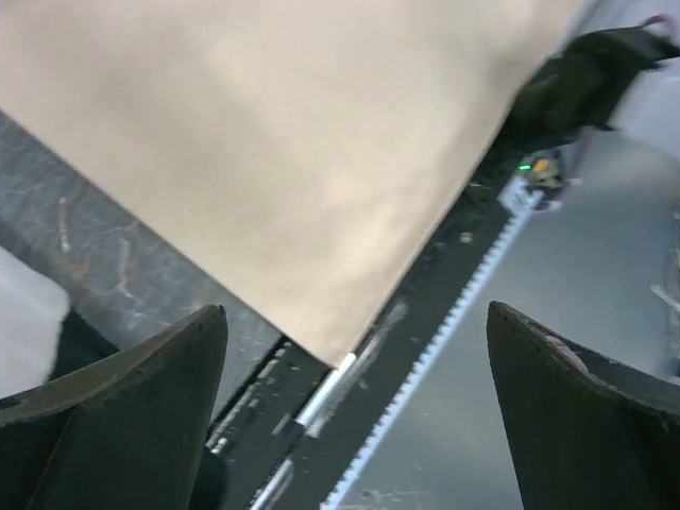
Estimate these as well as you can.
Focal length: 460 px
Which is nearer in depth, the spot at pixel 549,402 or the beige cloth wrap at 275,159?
spot at pixel 549,402
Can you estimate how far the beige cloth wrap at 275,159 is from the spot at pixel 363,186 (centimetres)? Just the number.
7.8
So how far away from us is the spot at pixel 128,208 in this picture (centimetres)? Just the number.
30.0
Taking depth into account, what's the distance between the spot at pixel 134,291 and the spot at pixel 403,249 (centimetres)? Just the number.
21.4
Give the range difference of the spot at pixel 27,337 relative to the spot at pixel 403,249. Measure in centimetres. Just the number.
-18.7
